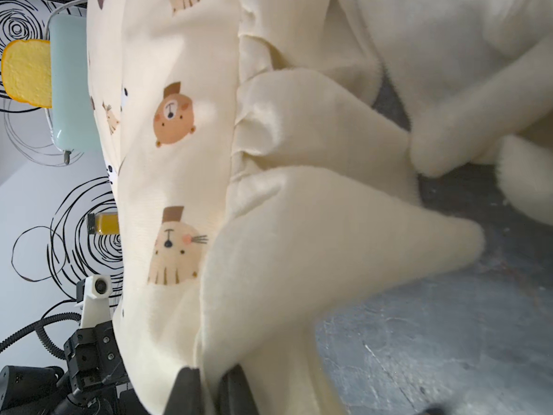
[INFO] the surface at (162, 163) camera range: 14.0 centimeters
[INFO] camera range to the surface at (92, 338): 35.7 centimeters
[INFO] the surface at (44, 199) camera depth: 64.5 centimeters
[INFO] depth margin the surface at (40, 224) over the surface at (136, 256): 49.6 centimeters
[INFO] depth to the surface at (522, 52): 11.0 centimeters
